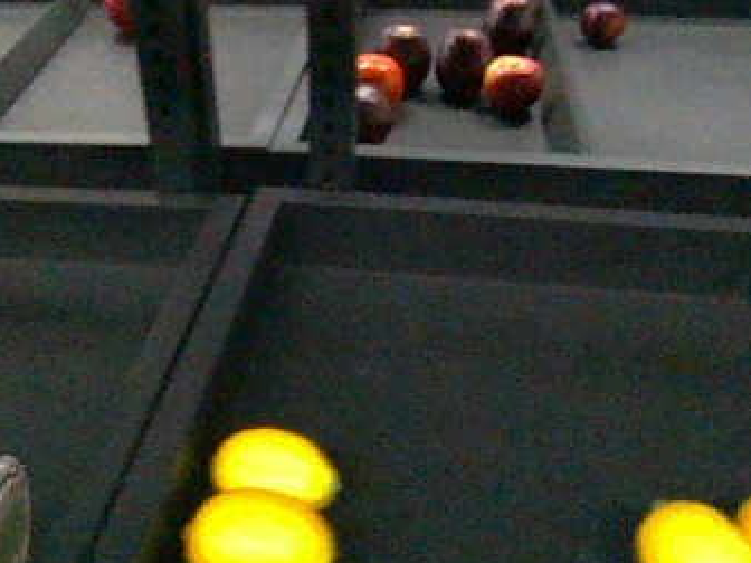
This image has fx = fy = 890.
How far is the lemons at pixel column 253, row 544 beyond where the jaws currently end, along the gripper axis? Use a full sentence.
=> Looking down the gripper's axis, the fingertips are behind the lemons at pixel column 253, row 544 by 30.4 cm.
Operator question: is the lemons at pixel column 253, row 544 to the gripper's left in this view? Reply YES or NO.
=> YES
